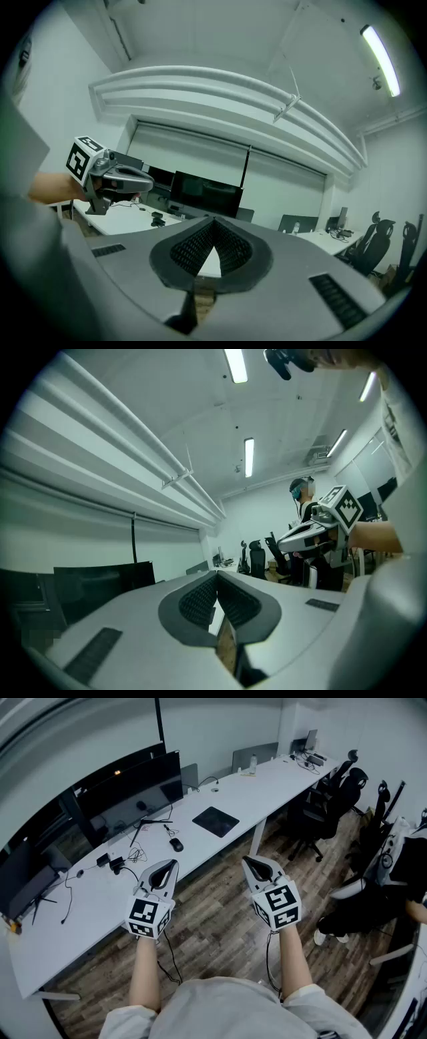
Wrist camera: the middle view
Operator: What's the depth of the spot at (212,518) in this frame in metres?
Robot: Approximately 3.24 metres
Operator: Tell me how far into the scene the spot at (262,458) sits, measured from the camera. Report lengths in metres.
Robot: Approximately 2.60 metres
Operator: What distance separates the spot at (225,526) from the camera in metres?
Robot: Approximately 3.47 metres
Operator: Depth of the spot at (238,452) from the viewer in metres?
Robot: Approximately 2.31 metres
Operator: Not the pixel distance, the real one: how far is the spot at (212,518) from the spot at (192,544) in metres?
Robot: Approximately 1.27 metres
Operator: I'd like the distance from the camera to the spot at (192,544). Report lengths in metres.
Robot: Approximately 2.22 metres
